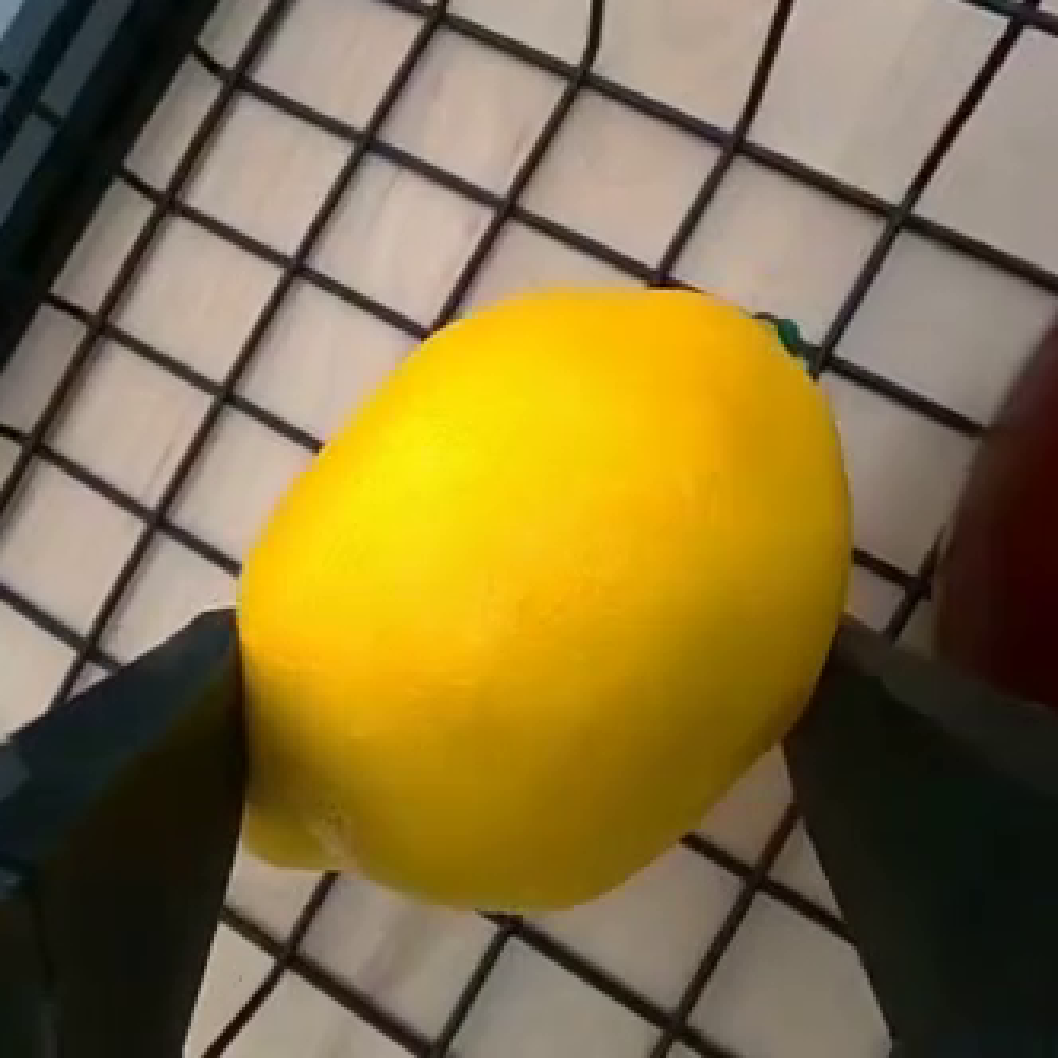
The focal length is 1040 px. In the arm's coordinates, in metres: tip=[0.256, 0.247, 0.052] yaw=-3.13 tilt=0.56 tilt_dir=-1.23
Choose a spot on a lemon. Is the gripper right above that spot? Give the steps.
Lemon: at (536, 600)
Going straight down, the gripper lands at: (524, 674)
Gap right in the image ≈ 0.004 m
Gap up in the image ≈ 0.005 m
Image right, in the arm's axes = (cos(yaw), sin(yaw)) = (cos(-3.13), sin(-3.13)) = (-1.000, -0.012)
Image up, in the arm's axes = (-sin(yaw), cos(yaw)) = (0.012, -1.000)
Move = gap right * image right + gap up * image up = 0.004 * (-1.000, -0.012) + 0.005 * (0.012, -1.000) = (-0.004, -0.005) m
New position = tip + move = (0.256, 0.247) + (-0.004, -0.005) = (0.252, 0.242) m
Length of the move = sqrt((-0.004)^2 + (-0.005)^2) = 0.006 m
Lined up (within 0.02 m)? 0.006 < 0.02, so yes
